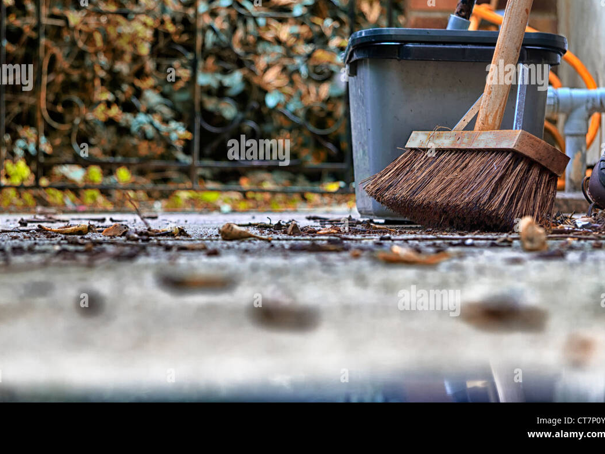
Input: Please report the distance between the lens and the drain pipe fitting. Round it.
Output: 7 feet from the camera.
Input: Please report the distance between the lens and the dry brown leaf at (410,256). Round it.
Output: 4 feet from the camera.
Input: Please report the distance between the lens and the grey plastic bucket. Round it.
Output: 6 feet from the camera.
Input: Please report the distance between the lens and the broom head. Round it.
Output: 5 feet from the camera.
